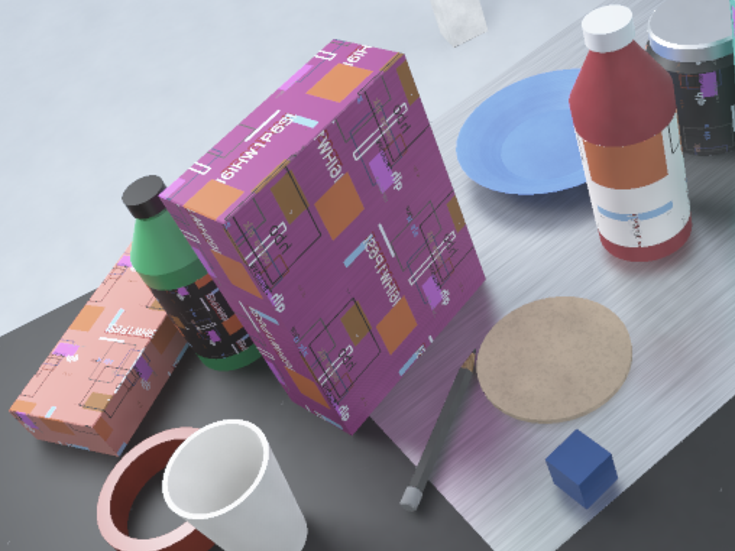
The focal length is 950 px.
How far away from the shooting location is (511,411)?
60.9 centimetres

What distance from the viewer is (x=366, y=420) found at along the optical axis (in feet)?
2.134

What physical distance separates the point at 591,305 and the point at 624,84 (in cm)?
15.5

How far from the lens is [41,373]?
73.8 cm

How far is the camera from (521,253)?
2.326 feet

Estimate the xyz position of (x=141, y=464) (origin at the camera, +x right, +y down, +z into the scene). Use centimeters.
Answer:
(-15.7, 13.2, 67.0)

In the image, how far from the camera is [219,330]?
696 mm

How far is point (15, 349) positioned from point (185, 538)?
12.39 inches

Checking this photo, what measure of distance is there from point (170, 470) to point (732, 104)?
0.459 meters

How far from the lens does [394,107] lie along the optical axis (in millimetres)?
576

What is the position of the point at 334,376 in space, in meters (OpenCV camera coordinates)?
(-0.021, 0.065, 0.612)

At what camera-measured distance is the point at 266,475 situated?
54.2 centimetres

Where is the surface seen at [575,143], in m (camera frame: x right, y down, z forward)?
(0.169, -0.107, 0.768)

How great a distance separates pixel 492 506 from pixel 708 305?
0.645ft

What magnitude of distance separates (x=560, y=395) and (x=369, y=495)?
0.137 meters

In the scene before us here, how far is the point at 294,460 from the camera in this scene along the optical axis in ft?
2.124

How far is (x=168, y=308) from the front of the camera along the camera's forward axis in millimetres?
687

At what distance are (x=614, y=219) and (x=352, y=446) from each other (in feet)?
0.770
